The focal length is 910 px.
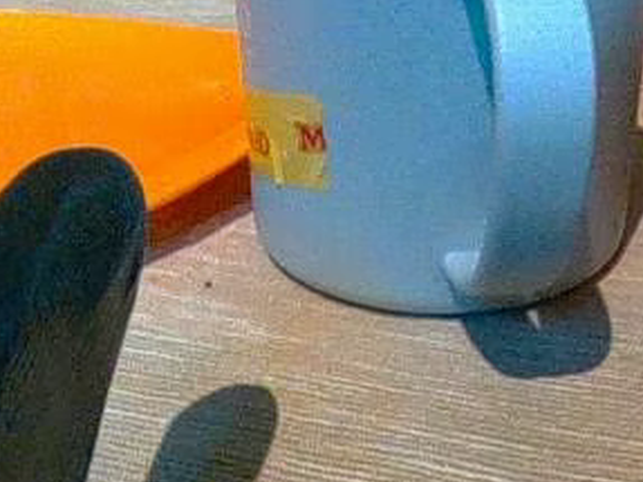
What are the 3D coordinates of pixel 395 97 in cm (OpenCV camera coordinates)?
(1.1, -2.2, 13.7)

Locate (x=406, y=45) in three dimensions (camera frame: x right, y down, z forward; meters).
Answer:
(0.012, -0.029, 0.132)

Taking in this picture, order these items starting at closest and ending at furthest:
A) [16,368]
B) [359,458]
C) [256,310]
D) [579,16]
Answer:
[16,368], [579,16], [359,458], [256,310]

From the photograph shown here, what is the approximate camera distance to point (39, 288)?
2.93 inches

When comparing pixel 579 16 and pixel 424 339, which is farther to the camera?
pixel 424 339

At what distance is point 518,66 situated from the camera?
0.107m

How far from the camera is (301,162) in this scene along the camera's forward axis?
0.503 ft

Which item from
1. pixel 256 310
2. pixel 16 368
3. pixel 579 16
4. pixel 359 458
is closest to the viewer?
pixel 16 368

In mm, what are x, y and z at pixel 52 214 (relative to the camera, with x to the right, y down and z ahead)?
(-25, -3, 84)

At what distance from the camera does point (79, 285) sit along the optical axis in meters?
0.083

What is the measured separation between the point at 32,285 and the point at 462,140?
0.079 metres

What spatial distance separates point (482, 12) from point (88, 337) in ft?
0.246

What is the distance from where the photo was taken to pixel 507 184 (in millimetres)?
112

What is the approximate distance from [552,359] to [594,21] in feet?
0.177

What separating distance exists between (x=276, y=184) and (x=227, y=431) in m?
0.046

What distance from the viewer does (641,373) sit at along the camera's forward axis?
143 millimetres

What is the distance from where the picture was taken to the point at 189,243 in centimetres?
18.8

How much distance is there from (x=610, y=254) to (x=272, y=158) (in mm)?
65

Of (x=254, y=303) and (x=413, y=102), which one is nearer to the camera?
(x=413, y=102)

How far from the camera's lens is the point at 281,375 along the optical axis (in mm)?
148

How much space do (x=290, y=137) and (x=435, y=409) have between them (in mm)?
50

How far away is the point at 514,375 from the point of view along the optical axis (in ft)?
0.474
